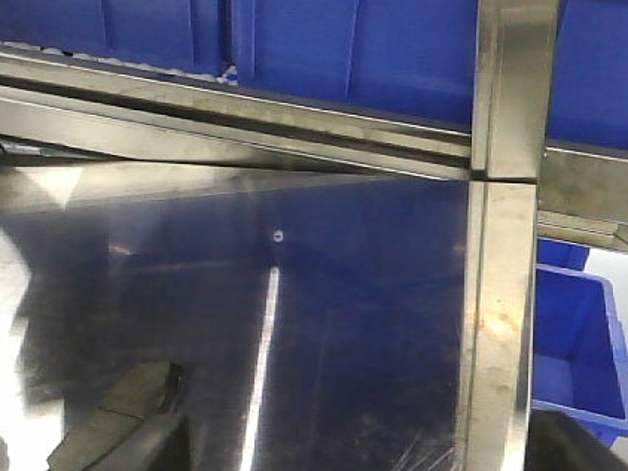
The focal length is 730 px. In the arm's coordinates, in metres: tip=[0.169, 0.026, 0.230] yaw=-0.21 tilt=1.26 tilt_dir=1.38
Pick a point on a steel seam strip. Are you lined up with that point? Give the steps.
Steel seam strip: at (494, 365)
Spot straight below the gripper: below the picture
Error right in the picture ≈ 0.084 m
Error up in the picture ≈ 0.257 m
Picture right, in the arm's axes = (cos(yaw), sin(yaw)) = (cos(-0.21), sin(-0.21)) = (0.978, -0.208)
Picture up, in the arm's axes = (-sin(yaw), cos(yaw)) = (0.208, 0.978)
Move = error right × picture right + error up × picture up = 0.084 × (0.978, -0.208) + 0.257 × (0.208, 0.978) = (0.136, 0.234) m
New position = tip + move = (0.169, 0.026) + (0.136, 0.234) = (0.305, 0.260) m
Length of the move = √(0.136² + 0.234²) = 0.271 m
Lined up (within 0.02 m)? 0.271 ≥ 0.02, so no
